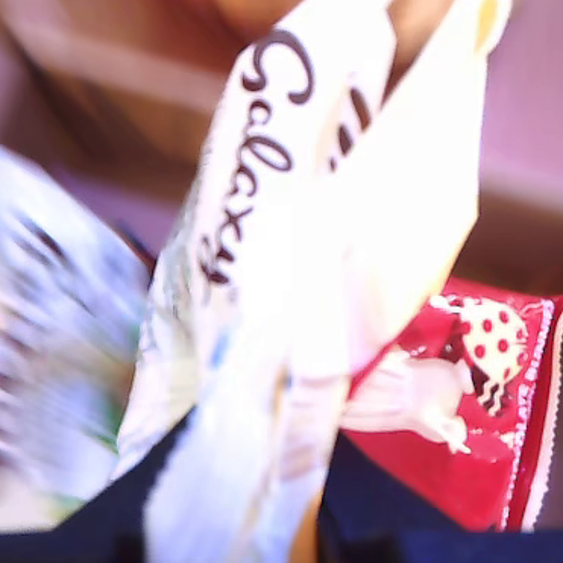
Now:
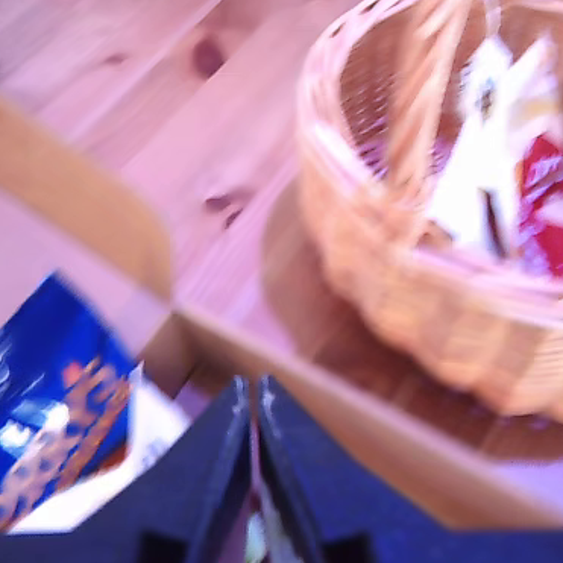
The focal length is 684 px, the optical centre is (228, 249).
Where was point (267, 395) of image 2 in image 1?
on the gripper
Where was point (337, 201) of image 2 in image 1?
out of view
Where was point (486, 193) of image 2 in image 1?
out of view
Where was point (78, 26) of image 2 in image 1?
out of view
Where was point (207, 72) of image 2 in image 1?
out of view
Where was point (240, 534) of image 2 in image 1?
on the gripper
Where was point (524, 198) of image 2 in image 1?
out of view
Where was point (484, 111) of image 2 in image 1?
out of view
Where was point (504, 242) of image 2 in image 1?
out of view
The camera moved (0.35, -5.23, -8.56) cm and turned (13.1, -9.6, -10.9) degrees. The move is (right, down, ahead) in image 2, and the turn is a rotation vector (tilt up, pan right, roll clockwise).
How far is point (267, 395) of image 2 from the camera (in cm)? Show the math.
In image 1: it moves with the camera, so can't triangulate
Estimated depth ≈ 12.1 cm
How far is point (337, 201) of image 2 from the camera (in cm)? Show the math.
In image 1: out of view, so can't triangulate
Estimated depth ≈ 29.5 cm
